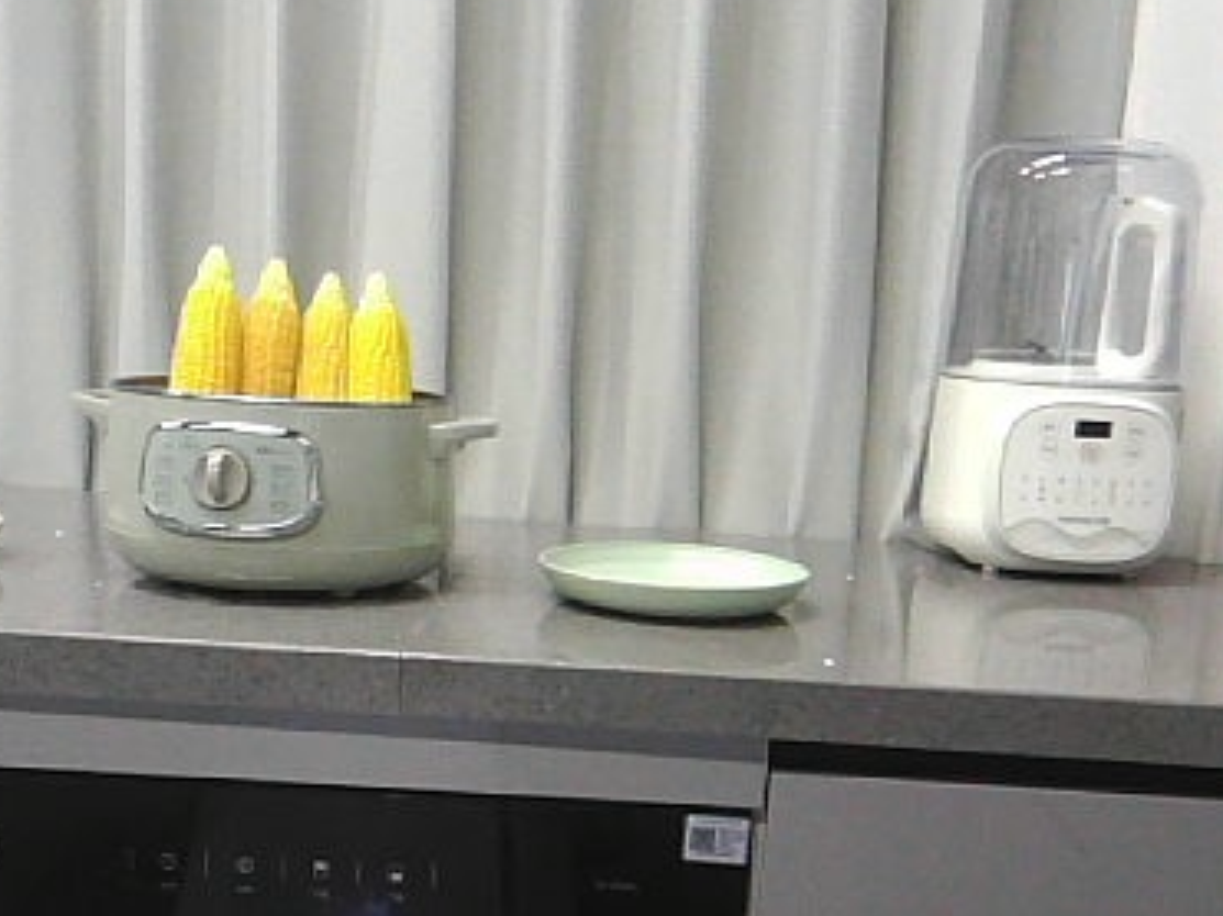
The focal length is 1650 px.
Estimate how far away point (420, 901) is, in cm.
103.6
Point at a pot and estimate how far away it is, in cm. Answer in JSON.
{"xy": [229, 492], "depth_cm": 106.2}
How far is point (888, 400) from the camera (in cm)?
158.9
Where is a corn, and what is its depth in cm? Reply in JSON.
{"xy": [209, 341], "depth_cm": 119.0}
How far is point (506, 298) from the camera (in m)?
1.586
